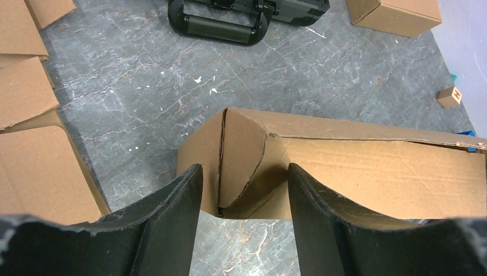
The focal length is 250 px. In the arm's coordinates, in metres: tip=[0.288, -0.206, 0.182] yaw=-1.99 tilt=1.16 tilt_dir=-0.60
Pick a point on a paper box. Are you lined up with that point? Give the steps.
Paper box: pixel (29, 103)
Where the gripper would land if lowered vertically: (244, 169)
Error right in the image: about -0.163 m
Error up in the image: about 0.071 m
Image right, in the arm's axes = (cos(yaw), sin(yaw)) = (cos(-1.99), sin(-1.99)) = (-0.407, -0.913)
Image up, in the arm's axes = (-sin(yaw), cos(yaw)) = (0.913, -0.407)
Move = error right * image right + error up * image up = -0.163 * (-0.407, -0.913) + 0.071 * (0.913, -0.407) = (0.131, 0.120) m
New position = tip + move = (0.288, -0.206) + (0.131, 0.120) = (0.419, -0.086) m
Distance to move = sqrt(0.131^2 + 0.120^2) = 0.178 m
Lined up (within 0.02 m)? 0.178 >= 0.02, so no
